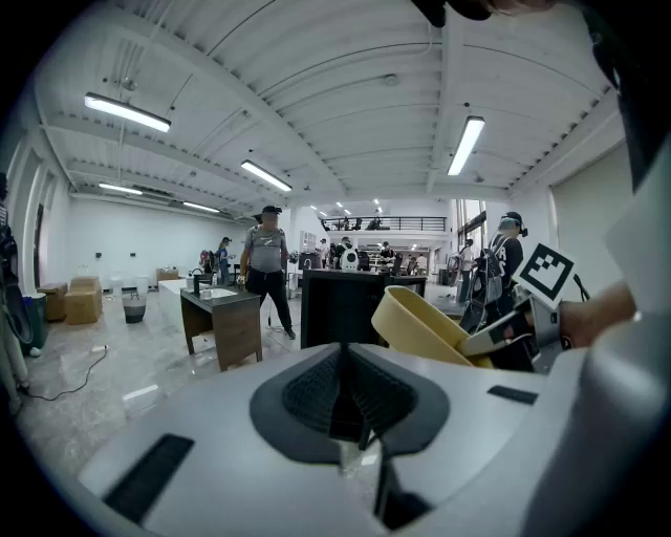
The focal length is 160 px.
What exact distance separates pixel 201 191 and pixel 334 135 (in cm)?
395.8

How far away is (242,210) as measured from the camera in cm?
461.2

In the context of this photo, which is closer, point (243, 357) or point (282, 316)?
point (243, 357)

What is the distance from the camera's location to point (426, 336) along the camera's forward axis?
13.4cm

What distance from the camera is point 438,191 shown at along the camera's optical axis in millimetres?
2860

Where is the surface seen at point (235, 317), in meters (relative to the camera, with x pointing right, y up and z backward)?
(-0.827, -0.398, -1.118)

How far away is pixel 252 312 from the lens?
1.283 m

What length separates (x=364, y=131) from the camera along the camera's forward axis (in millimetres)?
1766

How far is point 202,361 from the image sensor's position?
1223 millimetres

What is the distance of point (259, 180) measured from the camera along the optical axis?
127.29 inches

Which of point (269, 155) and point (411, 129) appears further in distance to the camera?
point (269, 155)

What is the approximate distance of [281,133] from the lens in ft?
5.372

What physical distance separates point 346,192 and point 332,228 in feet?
6.118

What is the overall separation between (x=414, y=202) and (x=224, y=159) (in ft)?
17.348

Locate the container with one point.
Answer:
[427, 325]

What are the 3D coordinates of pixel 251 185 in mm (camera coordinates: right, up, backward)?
(-2072, 1983, -3256)

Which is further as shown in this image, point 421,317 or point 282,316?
point 282,316
